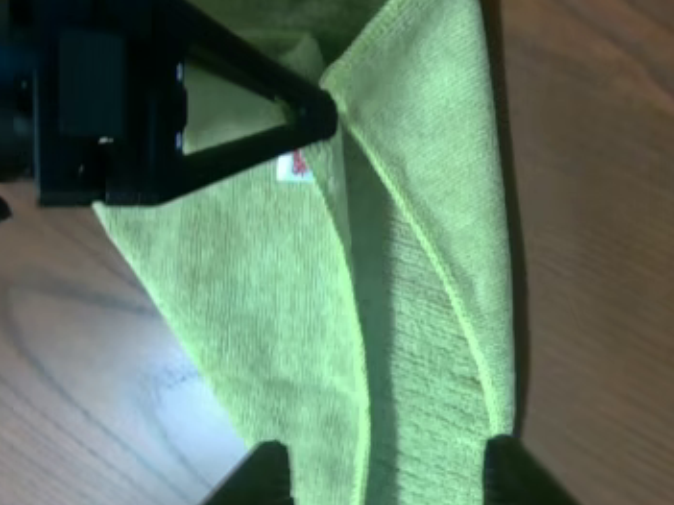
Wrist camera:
By my estimate, the spot at pixel 517,233 is 25.3 centimeters from the camera.
The image puts the spot at pixel 454,129 at a depth of 24.5 centimeters.
The spot at pixel 477,260 is at a depth of 24.9 centimeters.
Measured point to point, the spot at pixel 454,129 and the spot at pixel 304,58 are 6.9 centimeters apart.
Measured in 3D, the distance from the spot at pixel 590,68 to the spot at pixel 517,233 is 7.1 centimeters.
In this image, the depth of the spot at pixel 304,58 is roughly 25.9 centimeters.
The spot at pixel 590,68 lies at roughly 23.8 centimeters from the camera.
